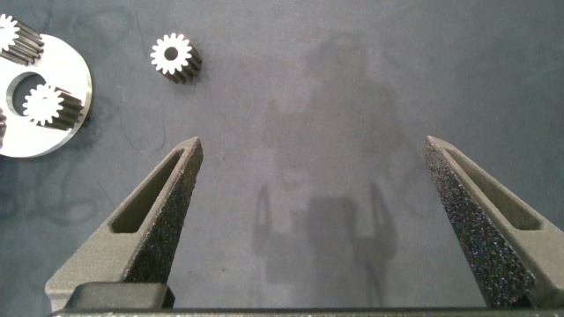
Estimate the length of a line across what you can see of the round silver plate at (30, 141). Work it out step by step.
Actual span ≈ 12.9 cm
Edges: (45, 35), (45, 153)
Span in the image = 153 - 35 = 118 px
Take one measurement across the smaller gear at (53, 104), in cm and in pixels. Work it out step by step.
Actual span ≈ 3.9 cm
Edges: (46, 126), (59, 88)
Span in the image = sqrt((59 - 46)^2 + (126 - 88)^2) = 40 px
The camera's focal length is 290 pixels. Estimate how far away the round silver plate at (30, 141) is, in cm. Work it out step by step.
Distance = focal length * actual span / span in the image = 290 * 12.9 / 118 = 31.7 cm
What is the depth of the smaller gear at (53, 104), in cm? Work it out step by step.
Distance = focal length * actual span / span in the image = 290 * 3.9 / 40 = 28.3 cm
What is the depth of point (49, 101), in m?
0.277
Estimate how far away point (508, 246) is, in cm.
7.3
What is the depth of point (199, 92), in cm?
29.7
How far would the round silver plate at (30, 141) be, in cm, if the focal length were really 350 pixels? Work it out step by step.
Distance = focal length * actual span / span in the image = 350 * 12.9 / 118 = 38.3 cm
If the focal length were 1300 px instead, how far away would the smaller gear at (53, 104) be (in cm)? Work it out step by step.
Distance = focal length * actual span / span in the image = 1300 * 3.9 / 40 = 126.8 cm
